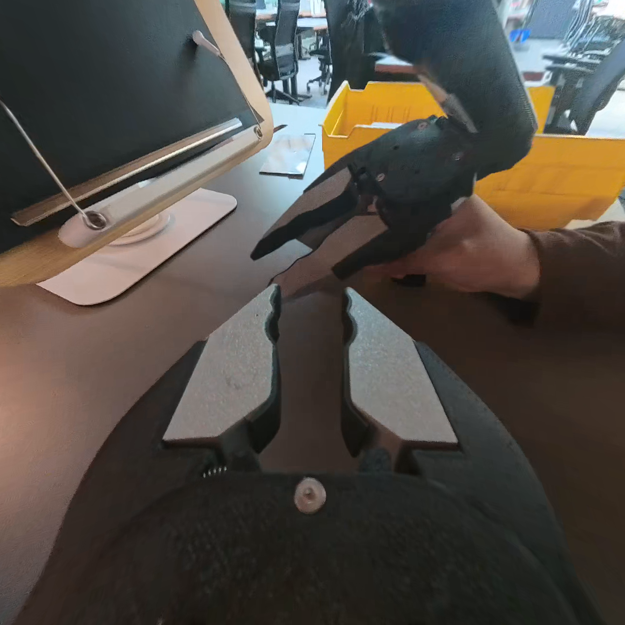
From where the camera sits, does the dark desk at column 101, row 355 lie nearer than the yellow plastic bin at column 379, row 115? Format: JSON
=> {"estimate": true}
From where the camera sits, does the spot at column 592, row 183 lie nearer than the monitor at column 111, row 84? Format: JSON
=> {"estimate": false}
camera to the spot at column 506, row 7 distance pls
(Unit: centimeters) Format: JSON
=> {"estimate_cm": 169.0}
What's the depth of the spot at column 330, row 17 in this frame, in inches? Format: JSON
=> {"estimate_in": 60.5}
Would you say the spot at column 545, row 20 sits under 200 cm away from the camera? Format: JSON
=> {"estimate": false}
